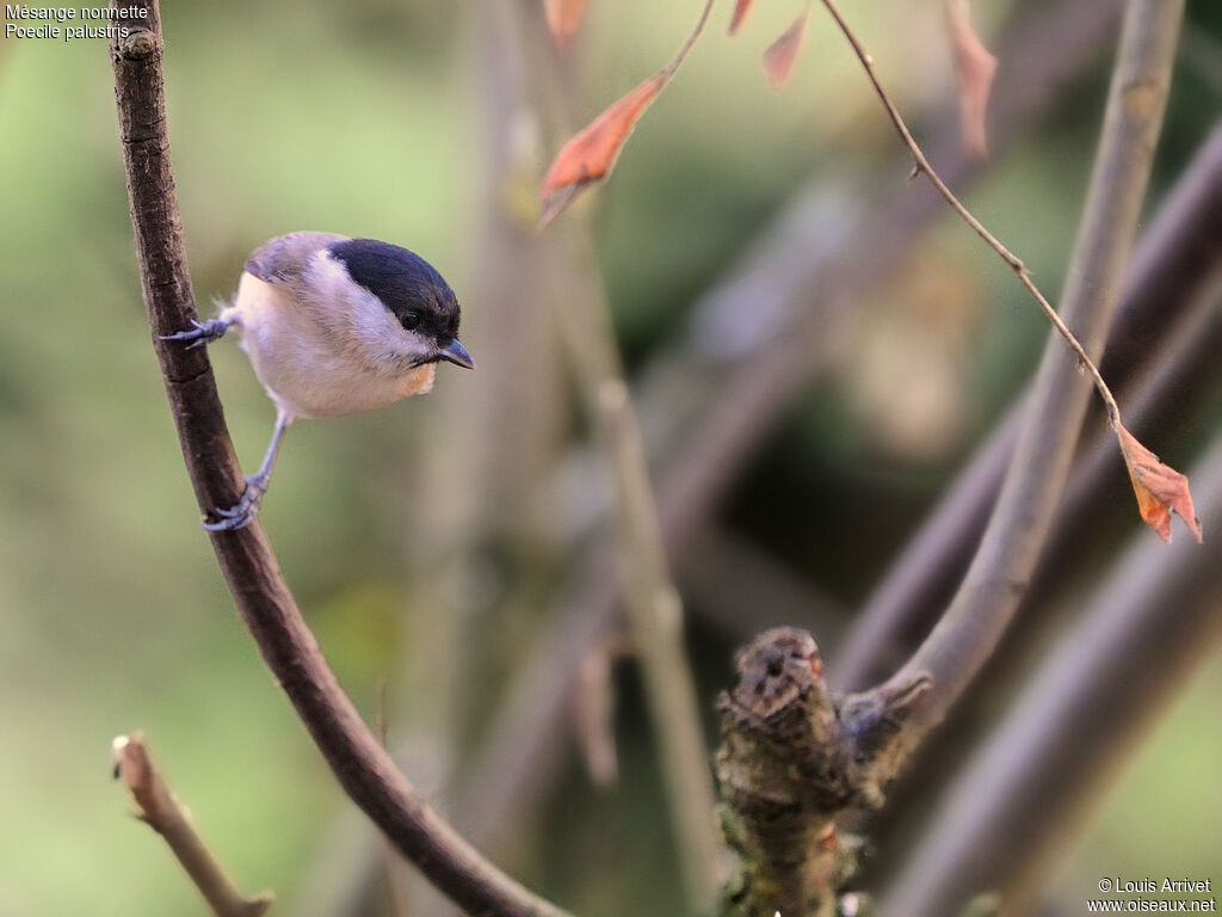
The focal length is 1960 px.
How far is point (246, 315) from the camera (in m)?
0.46
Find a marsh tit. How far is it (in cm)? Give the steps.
Location: (334, 333)
Edges: (204, 523), (429, 264)
Span in pixels = √((429 - 204)² + (523 - 264)²) = 343 px
Physical span ≈ 8.2 cm
Depth = focal length · physical span / span in pixels = 1960 · 8.2 / 343 = 46.9 cm
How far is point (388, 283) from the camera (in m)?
0.47
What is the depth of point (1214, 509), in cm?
47.9
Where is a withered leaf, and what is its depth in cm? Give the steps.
Location: (596, 148)
Edges: (539, 221), (664, 71)
Span in pixels = √((664 - 539)² + (221 - 71)²) = 195 px
Physical span ≈ 3.9 cm
Depth = focal length · physical span / span in pixels = 1960 · 3.9 / 195 = 39.2 cm
